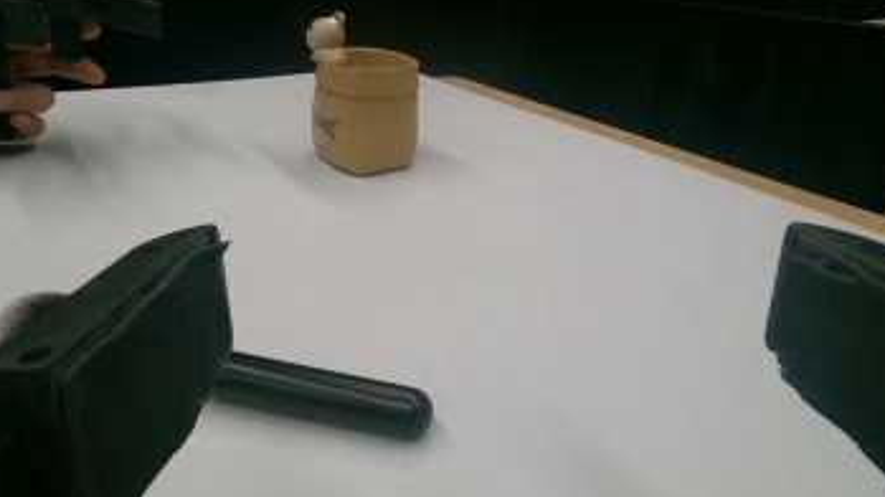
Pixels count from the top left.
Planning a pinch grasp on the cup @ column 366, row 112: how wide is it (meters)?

0.072 m

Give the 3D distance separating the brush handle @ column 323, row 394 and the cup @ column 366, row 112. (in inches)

9.1 in

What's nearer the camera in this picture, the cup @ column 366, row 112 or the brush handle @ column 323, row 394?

The brush handle

